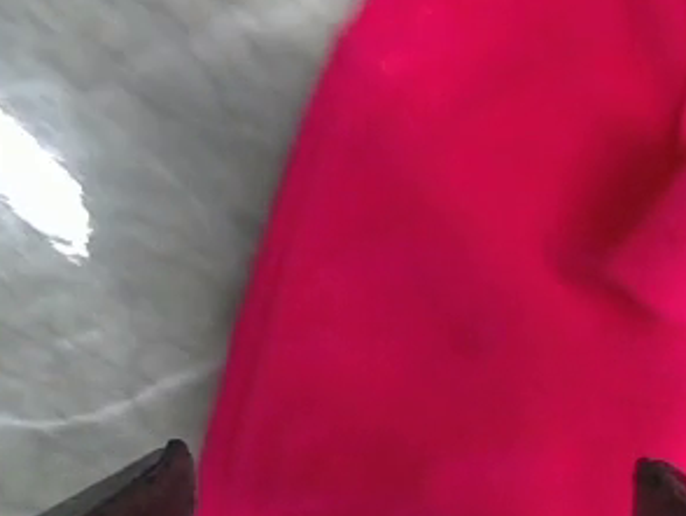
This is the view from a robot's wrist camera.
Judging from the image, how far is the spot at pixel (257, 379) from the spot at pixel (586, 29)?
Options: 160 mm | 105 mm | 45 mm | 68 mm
105 mm
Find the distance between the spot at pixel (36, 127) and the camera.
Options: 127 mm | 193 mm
193 mm
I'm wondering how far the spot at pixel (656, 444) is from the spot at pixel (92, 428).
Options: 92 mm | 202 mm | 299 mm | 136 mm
136 mm
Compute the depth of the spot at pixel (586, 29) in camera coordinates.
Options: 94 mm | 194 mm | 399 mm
194 mm
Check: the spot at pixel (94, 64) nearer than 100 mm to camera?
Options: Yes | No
No
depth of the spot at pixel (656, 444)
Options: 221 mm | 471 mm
221 mm
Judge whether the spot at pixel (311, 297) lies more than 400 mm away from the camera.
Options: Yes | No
No
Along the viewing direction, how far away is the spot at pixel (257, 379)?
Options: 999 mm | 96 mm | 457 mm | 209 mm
209 mm
